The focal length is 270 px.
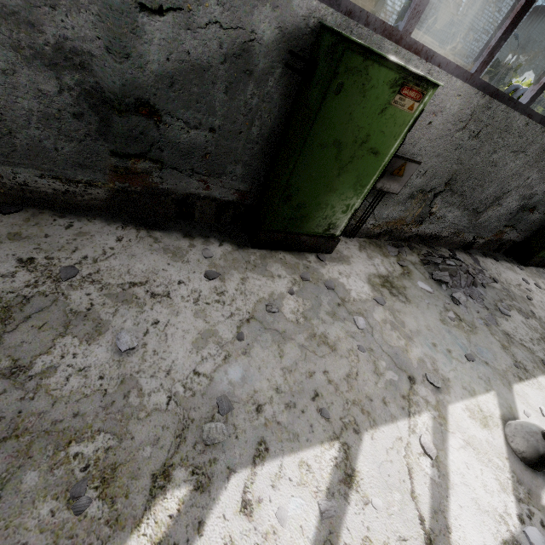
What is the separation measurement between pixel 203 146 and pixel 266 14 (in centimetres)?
131

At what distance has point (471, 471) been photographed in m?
2.74

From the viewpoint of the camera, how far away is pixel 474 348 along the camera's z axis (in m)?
4.13

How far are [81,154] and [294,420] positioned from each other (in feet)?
11.1

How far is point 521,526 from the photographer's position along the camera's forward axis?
254 centimetres

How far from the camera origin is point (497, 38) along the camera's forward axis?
3186 millimetres

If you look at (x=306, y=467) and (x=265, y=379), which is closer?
(x=306, y=467)

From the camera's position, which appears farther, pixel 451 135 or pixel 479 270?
pixel 479 270

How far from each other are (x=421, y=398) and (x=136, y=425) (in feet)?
9.76

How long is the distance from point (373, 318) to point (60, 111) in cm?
419

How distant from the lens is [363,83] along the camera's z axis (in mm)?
2637

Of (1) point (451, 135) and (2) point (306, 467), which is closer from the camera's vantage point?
(2) point (306, 467)

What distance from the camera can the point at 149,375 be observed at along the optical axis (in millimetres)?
2309

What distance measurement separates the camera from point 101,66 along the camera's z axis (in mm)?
2375

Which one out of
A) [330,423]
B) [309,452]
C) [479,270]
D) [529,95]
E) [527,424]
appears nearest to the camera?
[309,452]

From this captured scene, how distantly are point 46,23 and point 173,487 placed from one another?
11.7 ft

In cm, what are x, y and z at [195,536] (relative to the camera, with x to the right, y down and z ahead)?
(-50, 170, 176)

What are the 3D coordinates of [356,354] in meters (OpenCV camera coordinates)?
(1.00, 0.98, 3.25)

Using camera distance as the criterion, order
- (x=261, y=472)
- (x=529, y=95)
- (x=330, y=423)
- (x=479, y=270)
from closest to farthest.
(x=261, y=472) → (x=330, y=423) → (x=529, y=95) → (x=479, y=270)

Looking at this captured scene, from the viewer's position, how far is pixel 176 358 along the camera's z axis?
248 centimetres

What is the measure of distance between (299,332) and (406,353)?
1.53 metres

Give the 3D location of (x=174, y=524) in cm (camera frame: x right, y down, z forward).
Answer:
(-63, 163, 176)

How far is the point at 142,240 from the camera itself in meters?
3.29
